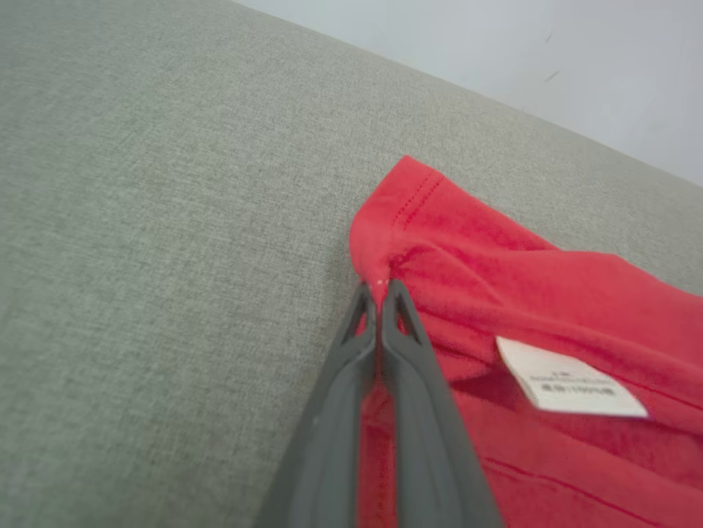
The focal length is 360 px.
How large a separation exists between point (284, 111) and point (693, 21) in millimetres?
509

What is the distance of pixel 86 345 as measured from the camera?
9.8cm

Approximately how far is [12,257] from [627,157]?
1.269 feet

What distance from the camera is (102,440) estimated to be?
88 mm

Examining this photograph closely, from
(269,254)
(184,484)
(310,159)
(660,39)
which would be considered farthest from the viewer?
(660,39)

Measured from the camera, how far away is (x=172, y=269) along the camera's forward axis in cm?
11.5

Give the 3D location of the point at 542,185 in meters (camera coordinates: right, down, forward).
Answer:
(0.110, -0.045, 0.198)

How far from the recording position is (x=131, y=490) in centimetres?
8.4

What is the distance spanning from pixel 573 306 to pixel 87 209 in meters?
0.175

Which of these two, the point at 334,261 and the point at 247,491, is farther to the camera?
the point at 334,261

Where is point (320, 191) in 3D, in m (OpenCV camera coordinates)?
(-0.013, -0.030, 0.149)

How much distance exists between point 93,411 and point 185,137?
0.108m

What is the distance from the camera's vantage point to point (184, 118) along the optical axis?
0.159 metres

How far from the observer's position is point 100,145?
0.455 ft

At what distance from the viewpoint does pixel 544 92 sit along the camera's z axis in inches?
17.53

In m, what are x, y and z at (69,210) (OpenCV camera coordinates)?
(-0.093, -0.018, 0.119)

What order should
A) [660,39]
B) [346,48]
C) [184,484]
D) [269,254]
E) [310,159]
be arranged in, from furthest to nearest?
1. [660,39]
2. [346,48]
3. [310,159]
4. [269,254]
5. [184,484]

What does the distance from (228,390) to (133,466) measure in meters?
0.026

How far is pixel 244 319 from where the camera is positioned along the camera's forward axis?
0.364 feet

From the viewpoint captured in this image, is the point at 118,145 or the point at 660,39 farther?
the point at 660,39

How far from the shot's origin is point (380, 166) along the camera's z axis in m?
0.169

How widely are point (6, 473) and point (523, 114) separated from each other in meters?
0.333

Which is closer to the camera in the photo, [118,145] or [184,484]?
[184,484]
